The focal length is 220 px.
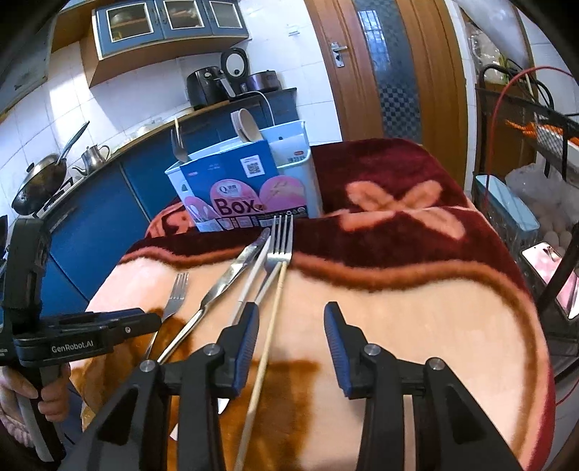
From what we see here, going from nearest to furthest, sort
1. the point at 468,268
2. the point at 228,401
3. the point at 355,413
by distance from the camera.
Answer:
the point at 355,413, the point at 228,401, the point at 468,268

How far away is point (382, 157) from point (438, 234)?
23.3cm

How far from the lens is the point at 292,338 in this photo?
152mm

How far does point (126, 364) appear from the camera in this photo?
0.159 metres

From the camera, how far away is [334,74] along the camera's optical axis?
1050mm

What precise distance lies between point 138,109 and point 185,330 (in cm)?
138.6

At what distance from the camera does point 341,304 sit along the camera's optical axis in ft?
0.533

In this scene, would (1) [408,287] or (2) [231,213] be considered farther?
(2) [231,213]

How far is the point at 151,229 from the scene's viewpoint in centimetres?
41.1

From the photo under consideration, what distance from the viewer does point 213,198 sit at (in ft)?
0.837

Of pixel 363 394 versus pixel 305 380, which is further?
pixel 305 380

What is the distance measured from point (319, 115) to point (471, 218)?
1.462m

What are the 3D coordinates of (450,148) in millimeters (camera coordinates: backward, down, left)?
(-1006, -643, -999)

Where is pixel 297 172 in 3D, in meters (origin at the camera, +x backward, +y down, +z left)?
(-0.230, -0.085, -0.008)

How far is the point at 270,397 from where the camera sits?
4.72 inches

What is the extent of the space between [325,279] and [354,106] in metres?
1.405

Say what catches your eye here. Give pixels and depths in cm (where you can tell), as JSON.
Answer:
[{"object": "wire rack", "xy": [552, 144]}, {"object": "wooden chopstick", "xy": [268, 340], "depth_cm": 15.2}, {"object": "knife", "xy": [231, 278], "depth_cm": 21.4}, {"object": "wooden door", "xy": [391, 72]}, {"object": "wooden spoon", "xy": [248, 124], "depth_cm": 23.6}]

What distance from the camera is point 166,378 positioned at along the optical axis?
0.066 metres
